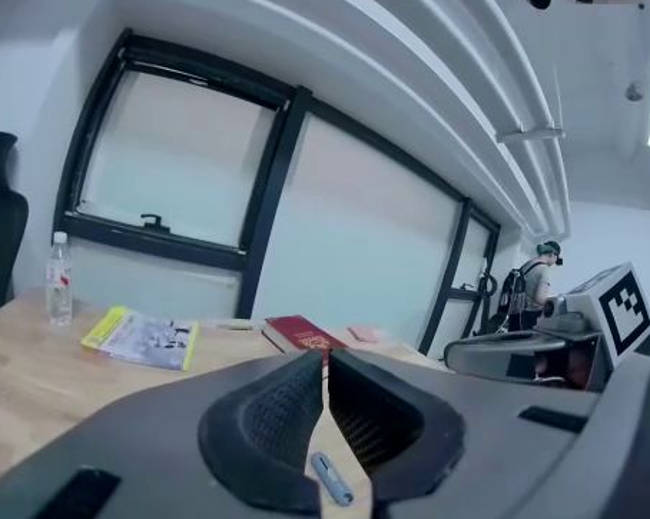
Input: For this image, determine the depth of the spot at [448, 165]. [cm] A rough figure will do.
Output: 132 cm
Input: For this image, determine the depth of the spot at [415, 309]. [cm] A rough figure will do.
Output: 180 cm
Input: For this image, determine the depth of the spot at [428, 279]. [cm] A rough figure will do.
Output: 180 cm
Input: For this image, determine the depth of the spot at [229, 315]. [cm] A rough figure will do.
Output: 106 cm
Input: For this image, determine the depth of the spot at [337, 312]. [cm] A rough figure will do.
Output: 137 cm
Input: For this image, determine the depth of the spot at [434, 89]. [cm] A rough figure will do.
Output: 83 cm
